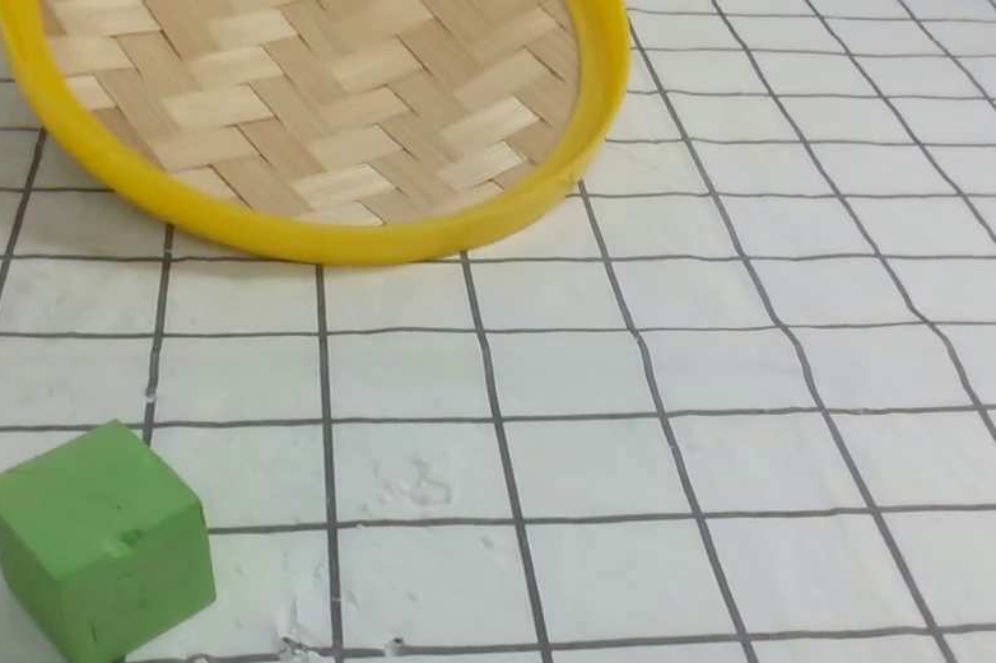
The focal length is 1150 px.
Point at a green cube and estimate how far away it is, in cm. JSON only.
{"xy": [94, 546], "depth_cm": 22.8}
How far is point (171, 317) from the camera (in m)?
0.34
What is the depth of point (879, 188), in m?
0.42
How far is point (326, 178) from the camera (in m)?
0.38
